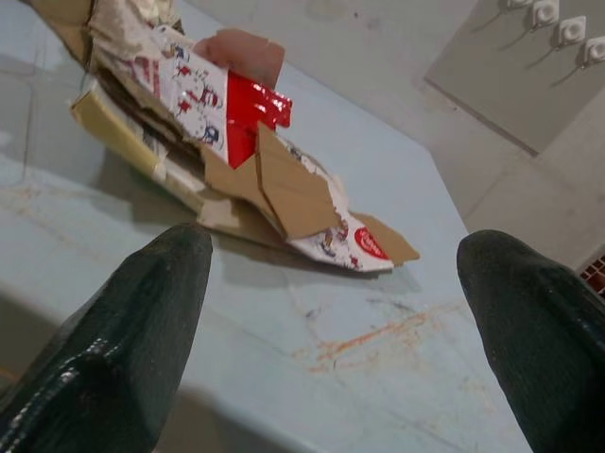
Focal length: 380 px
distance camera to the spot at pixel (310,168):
11.3 inches
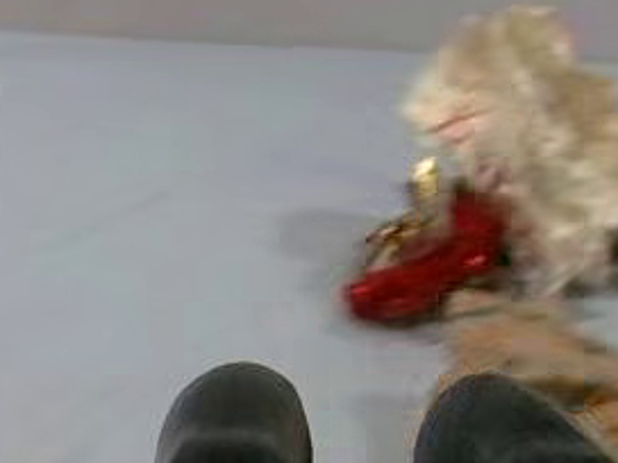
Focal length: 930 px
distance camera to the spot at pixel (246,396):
3.6 inches
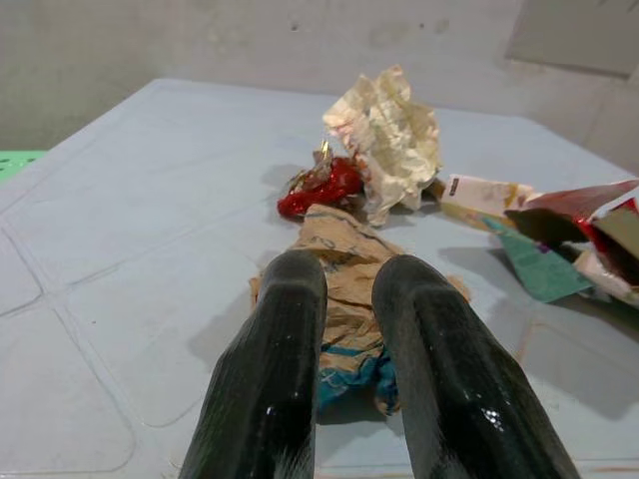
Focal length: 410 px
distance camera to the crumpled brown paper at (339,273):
7.9 inches
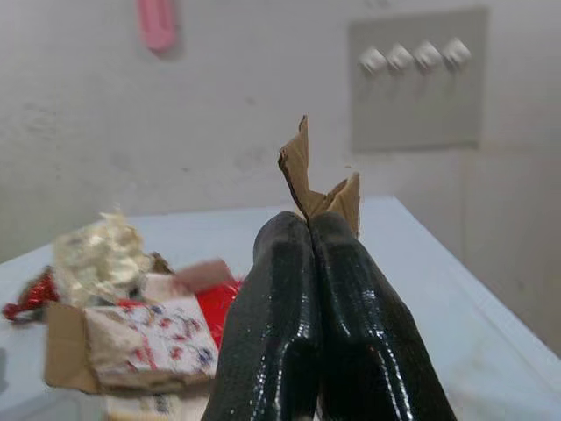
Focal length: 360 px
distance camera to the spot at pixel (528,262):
34.5 inches
